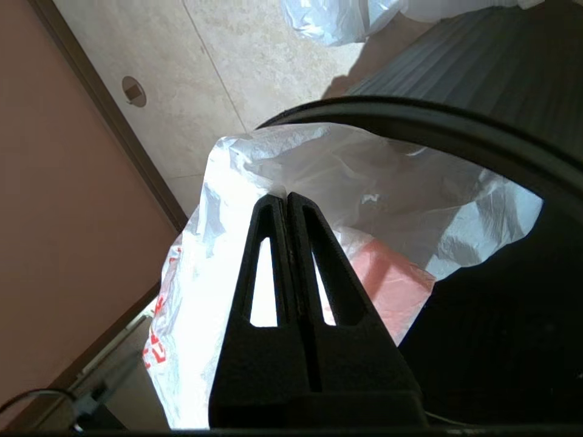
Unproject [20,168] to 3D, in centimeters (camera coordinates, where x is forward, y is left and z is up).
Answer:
(65.2, 48.3, 9.0)

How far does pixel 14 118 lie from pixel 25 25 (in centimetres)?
16.3

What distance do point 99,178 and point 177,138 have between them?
18.3cm

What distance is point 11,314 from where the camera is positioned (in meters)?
0.66

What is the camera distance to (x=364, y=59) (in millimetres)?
431

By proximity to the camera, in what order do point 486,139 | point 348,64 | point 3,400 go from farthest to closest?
point 3,400 → point 348,64 → point 486,139

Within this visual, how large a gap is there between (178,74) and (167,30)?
67 mm

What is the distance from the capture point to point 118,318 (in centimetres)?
78.5

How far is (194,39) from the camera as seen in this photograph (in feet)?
1.77

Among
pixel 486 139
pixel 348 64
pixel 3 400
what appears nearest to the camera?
pixel 486 139

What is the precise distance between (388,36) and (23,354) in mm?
785

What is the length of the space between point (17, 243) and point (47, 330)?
6.88 inches

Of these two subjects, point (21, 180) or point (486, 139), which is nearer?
point (486, 139)

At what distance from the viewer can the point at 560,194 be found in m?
0.14

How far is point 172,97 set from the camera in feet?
2.11

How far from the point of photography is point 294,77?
0.49 meters

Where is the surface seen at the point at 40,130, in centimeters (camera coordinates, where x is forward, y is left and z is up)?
(67.3, 45.8, 16.2)

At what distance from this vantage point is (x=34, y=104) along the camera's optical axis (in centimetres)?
66.6

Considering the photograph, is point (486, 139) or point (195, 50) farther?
point (195, 50)

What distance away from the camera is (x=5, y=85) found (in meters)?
0.64

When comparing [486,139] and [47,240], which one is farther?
[47,240]

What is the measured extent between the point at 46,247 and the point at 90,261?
0.09m

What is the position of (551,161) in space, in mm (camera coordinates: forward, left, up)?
(140, -88, 19)
